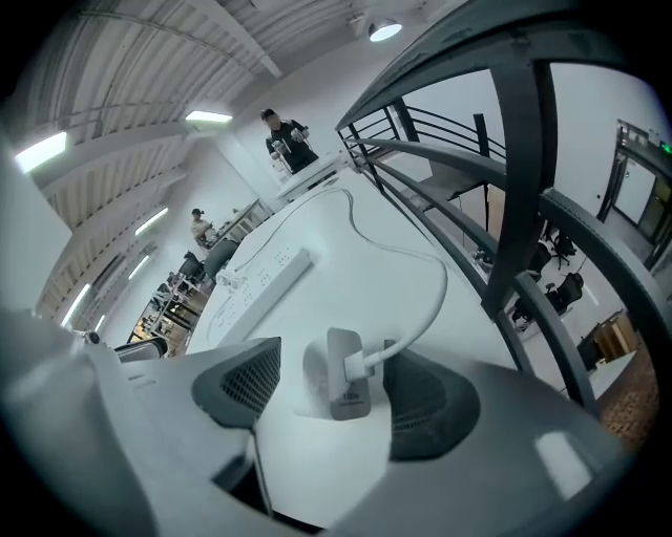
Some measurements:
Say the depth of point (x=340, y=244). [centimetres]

Approx. 24.0 centimetres.

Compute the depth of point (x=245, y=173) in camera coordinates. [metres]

Approx. 3.156 metres.

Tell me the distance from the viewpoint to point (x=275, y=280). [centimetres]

Approx. 23.2 centimetres.

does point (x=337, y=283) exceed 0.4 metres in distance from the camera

No.

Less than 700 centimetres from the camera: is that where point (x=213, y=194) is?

Yes.

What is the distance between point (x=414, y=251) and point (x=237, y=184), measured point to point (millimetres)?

Approx. 4487 millimetres.

